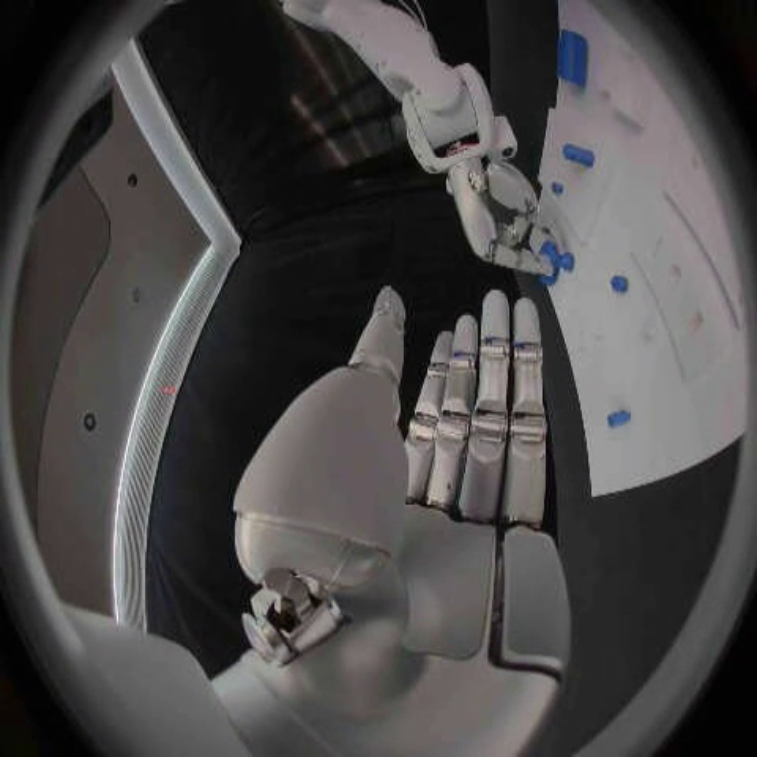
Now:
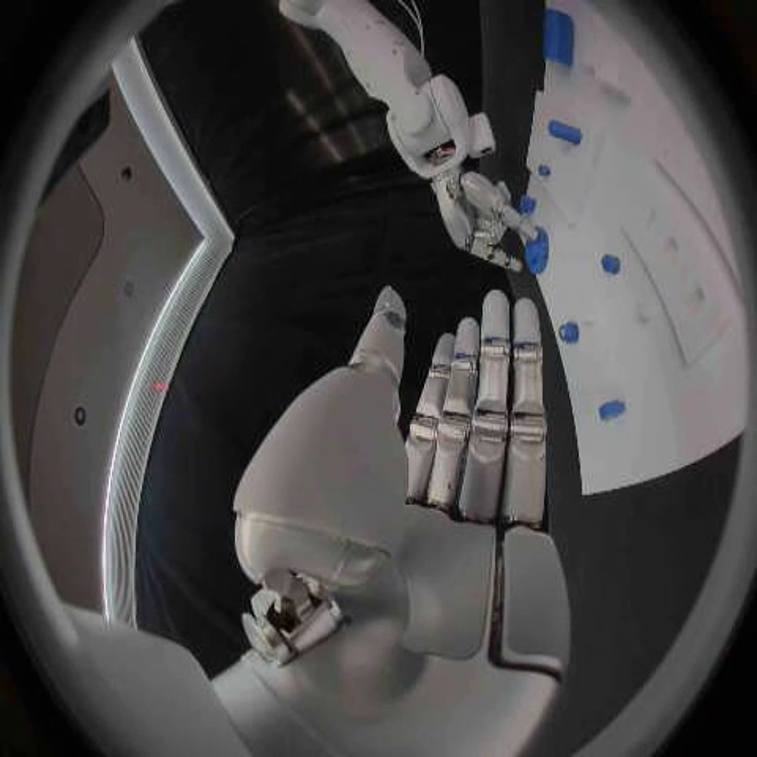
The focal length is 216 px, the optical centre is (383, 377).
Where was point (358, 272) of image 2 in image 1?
[367, 276]
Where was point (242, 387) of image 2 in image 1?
[252, 391]
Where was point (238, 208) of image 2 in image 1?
[245, 212]
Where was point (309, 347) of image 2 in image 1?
[320, 352]
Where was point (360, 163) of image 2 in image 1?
[365, 167]
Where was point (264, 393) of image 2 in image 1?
[274, 397]
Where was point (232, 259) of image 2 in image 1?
[240, 263]
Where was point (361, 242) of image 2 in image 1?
[370, 246]
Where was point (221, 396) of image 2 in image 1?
[231, 400]
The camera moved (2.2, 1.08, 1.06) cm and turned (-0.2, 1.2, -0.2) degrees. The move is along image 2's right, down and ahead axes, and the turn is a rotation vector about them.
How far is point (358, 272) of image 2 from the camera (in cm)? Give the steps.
Same point in image 1: (367, 276)
Lens distortion: too large to triangulate
Estimated depth: about 94.6 cm
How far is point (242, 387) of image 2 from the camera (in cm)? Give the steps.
Same point in image 1: (252, 391)
Lens distortion: too large to triangulate
Estimated depth: about 83.0 cm
